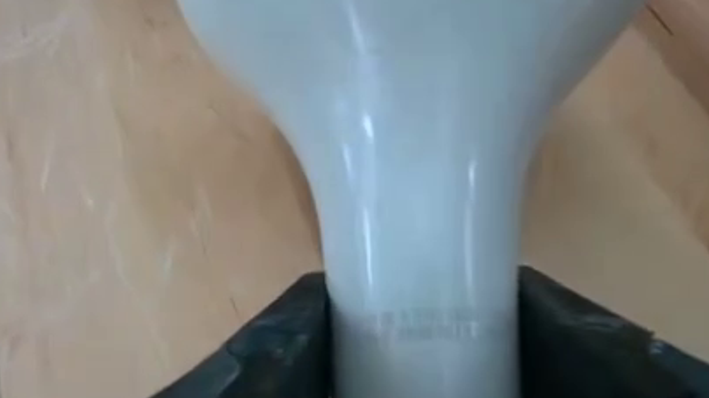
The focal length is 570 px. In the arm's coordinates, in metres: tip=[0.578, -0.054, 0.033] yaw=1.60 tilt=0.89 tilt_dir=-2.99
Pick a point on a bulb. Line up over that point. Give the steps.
Bulb: at (409, 67)
Going straight down, the gripper lands at: (418, 305)
Error right in the picture: about 0.003 m
Error up in the picture: about 0.022 m
Picture right, in the arm's axes = (cos(yaw), sin(yaw)) = (cos(1.60), sin(1.60)) = (-0.029, 1.000)
Picture up, in the arm's axes = (-sin(yaw), cos(yaw)) = (-1.000, -0.029)
Move = error right * picture right + error up * picture up = 0.003 * (-0.029, 1.000) + 0.022 * (-1.000, -0.029) = (-0.022, 0.002) m
Goal = tip + move = (0.578, -0.054) + (-0.022, 0.002) = (0.556, -0.052) m
Distance to move = sqrt((-0.022)^2 + 0.002^2) = 0.022 m
Already lined up (within 0.02 m)? 0.022 >= 0.02, so no
